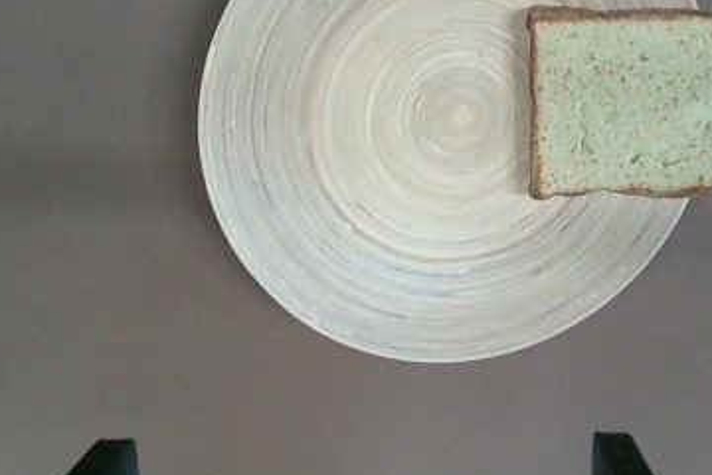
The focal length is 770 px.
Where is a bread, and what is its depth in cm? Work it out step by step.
Pixel: (655, 103)
Edges: (654, 11), (656, 197)
Span in pixels = √((656 − 654)² + (197 − 11)²) = 186 px
Physical span ≈ 11.2 cm
Depth = focal length × physical span ÷ span in pixels = 770 × 11.2 ÷ 186 = 46.4 cm
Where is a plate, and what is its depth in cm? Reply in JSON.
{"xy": [364, 117], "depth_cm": 46.2}
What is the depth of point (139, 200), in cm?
46.6
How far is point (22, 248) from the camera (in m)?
0.462
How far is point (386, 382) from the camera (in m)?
0.536
